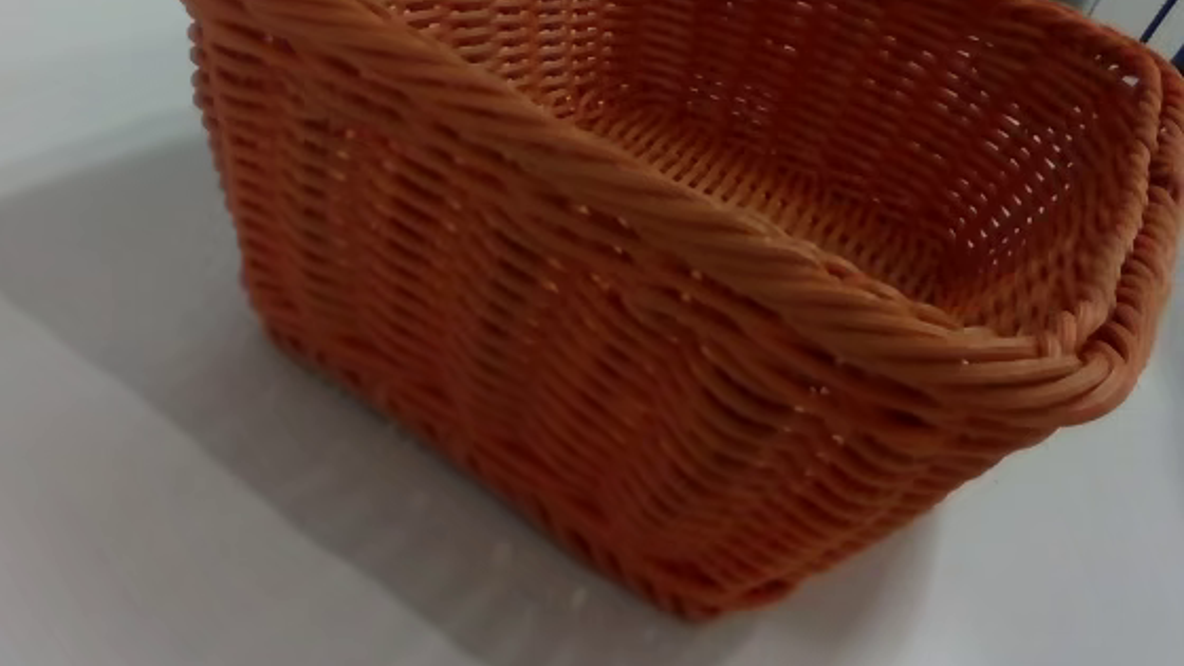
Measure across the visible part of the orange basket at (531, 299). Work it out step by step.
Real span: about 19.8 cm
Edge pixels: (189, 16), (1107, 412)
Span in pixels = sqrt((1107 - 189)^2 + (412 - 16)^2) = 1000 px
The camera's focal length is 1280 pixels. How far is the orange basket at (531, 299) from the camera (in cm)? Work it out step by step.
Depth = focal length * real span / span in pixels = 1280 * 19.8 / 1000 = 25.3 cm
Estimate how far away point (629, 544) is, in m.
0.289
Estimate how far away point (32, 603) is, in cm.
25.4
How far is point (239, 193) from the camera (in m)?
0.310
